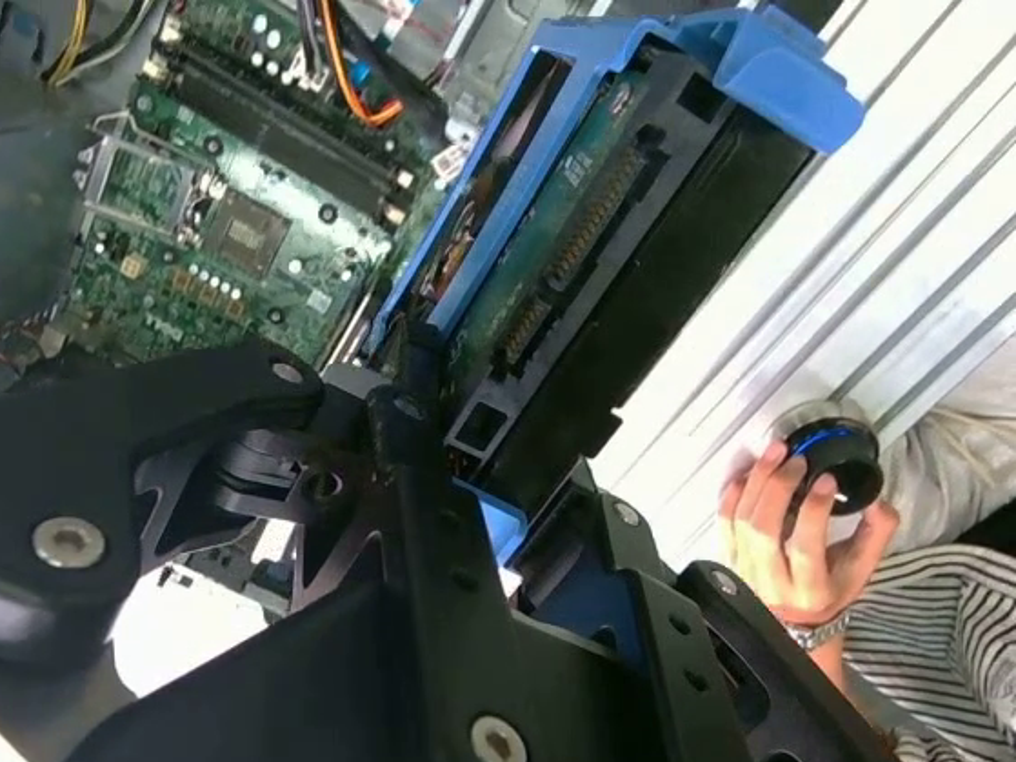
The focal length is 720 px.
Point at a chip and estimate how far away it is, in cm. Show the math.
Location: (246, 235)
Edge pixels: (213, 217), (278, 250)
Apparent size = sqrt((278 - 213)^2 + (250 - 217)^2) = 73 px
Real size ≈ 4.3 cm
Depth = focal length * real size / apparent size = 720 * 4.3 / 73 = 42.4 cm
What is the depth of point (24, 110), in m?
0.35
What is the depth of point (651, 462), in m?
0.52
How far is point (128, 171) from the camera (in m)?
0.42
